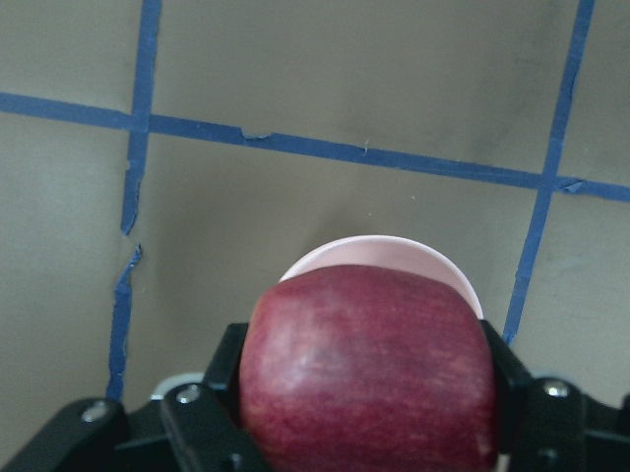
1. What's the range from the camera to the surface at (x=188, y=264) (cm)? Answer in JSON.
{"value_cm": 26.8}
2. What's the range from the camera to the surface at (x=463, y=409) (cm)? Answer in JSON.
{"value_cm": 11.0}
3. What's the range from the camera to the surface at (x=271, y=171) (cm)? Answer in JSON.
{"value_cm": 26.4}
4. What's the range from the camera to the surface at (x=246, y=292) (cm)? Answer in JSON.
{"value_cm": 27.6}
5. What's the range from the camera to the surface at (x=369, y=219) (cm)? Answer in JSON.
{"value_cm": 27.7}
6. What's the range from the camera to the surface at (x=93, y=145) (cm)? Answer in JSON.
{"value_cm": 24.9}
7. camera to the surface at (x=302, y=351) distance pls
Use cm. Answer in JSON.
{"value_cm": 11.4}
